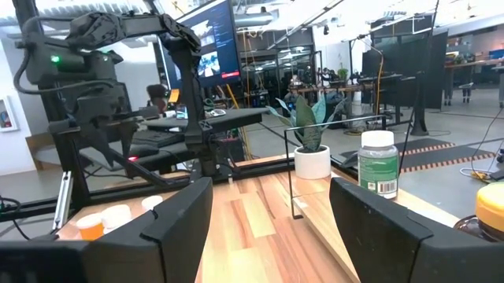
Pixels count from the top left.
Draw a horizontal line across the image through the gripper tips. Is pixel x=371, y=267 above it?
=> Nope.
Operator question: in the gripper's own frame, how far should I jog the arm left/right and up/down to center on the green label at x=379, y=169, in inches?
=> Move 7.9 inches to the right and 5.2 inches down.
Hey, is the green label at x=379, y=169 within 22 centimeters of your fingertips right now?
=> nope
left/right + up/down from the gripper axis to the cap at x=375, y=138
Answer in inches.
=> Aligning the claw with the cap at x=375, y=138 in gripper coordinates takes 7.8 inches to the right and 3.4 inches down.
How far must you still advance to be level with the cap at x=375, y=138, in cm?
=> About 30.2 centimeters, forward only.
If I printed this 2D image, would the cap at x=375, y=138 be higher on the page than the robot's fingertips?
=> Yep.
